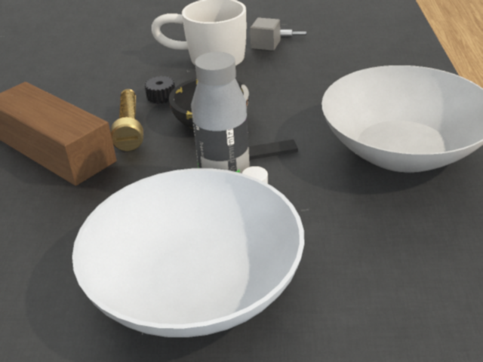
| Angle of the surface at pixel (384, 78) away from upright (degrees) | 29 |
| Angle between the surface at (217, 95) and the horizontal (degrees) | 70 |
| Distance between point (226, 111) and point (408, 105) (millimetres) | 222 |
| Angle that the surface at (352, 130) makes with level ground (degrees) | 42 |
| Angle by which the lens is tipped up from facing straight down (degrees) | 52 |
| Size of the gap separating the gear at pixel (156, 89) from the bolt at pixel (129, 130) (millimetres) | 15 |
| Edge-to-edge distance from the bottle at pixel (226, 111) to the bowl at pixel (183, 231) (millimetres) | 8 |
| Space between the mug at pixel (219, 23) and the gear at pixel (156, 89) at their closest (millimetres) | 56 |
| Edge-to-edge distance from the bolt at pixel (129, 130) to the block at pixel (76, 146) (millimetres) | 7 |
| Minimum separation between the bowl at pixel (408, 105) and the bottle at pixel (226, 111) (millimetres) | 74 |
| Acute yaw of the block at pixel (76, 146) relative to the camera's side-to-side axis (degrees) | 41 |
